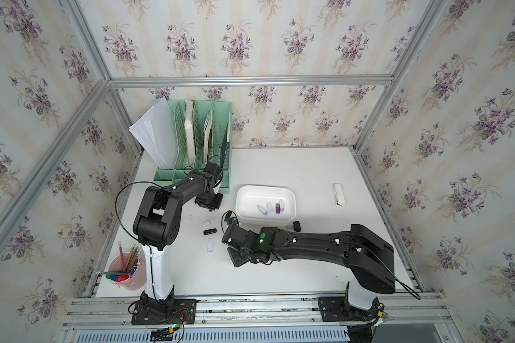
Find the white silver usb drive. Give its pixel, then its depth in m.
(196, 237), 0.913 m
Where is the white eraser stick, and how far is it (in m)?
(339, 196), 1.005 m
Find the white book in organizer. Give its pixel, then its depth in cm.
(189, 117), 96.6 cm
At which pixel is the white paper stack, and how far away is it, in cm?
(156, 130), 96.6 cm
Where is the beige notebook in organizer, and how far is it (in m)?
(208, 125), 1.020 m
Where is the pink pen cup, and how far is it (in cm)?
(128, 270), 77.5 cm
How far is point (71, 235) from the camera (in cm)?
77.8
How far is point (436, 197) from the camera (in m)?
0.80
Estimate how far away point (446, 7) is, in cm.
75.5
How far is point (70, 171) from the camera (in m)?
0.78
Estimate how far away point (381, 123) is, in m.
1.10
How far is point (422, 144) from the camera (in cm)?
86.4
